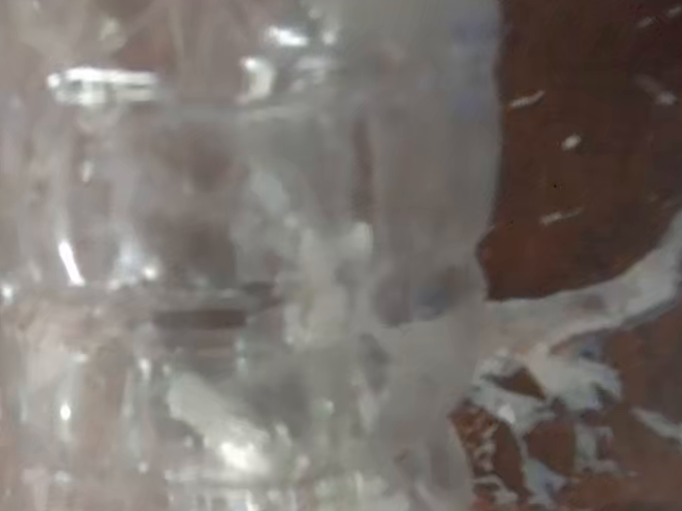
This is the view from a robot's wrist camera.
How far does the spot at pixel (522, 221) lie from the point of view of this shot?
Answer:
~12.0 centimetres
Work out how far the spot at pixel (543, 326) is from the spot at pixel (575, 350).
Answer:
~0.6 centimetres
What depth does the camera see the spot at pixel (677, 459) at?
Answer:
~12.7 centimetres
Say the depth of the spot at pixel (583, 290).
Answer:
~12.2 centimetres
What's the camera's distance to the spot at pixel (553, 9)?
Answer:
~11.4 centimetres
What's the spatial distance between the spot at pixel (590, 153) and the spot at pixel (553, 9)?
Answer:
~2.0 centimetres
How far is the spot at pixel (590, 153) from where the picture was taken?
Answer:
~11.8 centimetres
How much distance separates the camera from the spot at pixel (543, 326)?
Answer:
~12.3 centimetres
